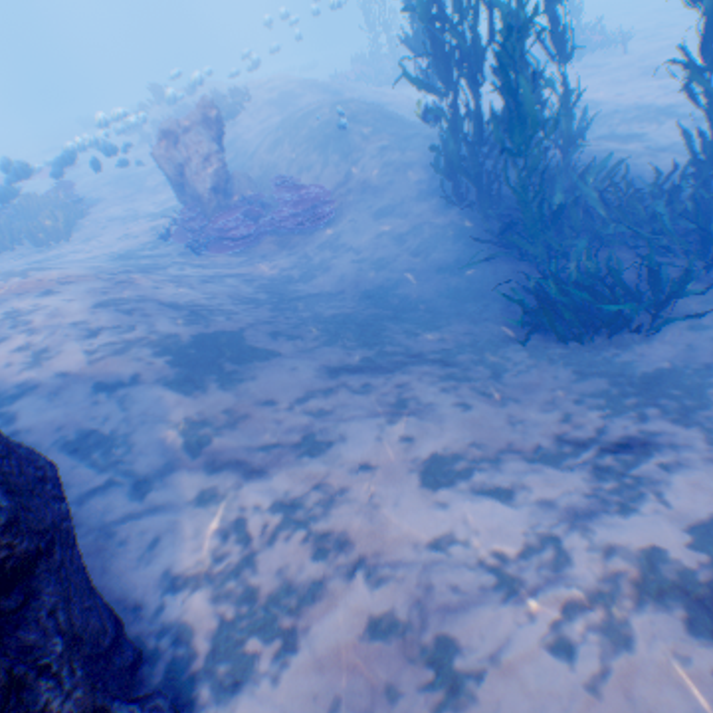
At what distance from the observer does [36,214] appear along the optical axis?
1892cm

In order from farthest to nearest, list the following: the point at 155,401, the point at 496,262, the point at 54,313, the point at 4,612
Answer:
1. the point at 496,262
2. the point at 54,313
3. the point at 155,401
4. the point at 4,612

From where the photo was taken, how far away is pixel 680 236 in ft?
28.6

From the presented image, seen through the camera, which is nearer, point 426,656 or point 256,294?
point 426,656

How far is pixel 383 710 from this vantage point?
11.8 feet

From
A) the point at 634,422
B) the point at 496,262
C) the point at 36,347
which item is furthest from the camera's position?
the point at 496,262

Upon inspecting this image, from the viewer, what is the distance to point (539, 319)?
7483mm

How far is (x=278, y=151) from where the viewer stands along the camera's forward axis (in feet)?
49.5

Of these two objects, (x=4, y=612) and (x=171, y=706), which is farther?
(x=171, y=706)

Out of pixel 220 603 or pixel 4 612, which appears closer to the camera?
pixel 4 612

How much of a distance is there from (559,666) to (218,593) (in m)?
2.13

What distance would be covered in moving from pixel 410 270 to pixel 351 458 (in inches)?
208

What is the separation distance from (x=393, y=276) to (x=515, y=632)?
6852mm

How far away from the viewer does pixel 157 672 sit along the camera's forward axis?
13.4 feet

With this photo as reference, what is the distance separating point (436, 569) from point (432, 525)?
1.22ft

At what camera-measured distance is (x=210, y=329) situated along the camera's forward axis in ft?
25.3

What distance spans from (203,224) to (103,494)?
31.5 ft

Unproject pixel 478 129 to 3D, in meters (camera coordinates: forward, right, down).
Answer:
(9.28, 1.86, -3.50)

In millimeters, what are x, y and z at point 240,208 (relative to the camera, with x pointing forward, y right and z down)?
(13019, -2452, -3183)

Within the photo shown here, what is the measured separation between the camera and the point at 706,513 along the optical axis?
422cm

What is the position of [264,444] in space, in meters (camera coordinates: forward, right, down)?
(5.51, -0.78, 0.69)

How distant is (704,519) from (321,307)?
6.09 meters

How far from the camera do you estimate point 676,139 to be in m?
12.7
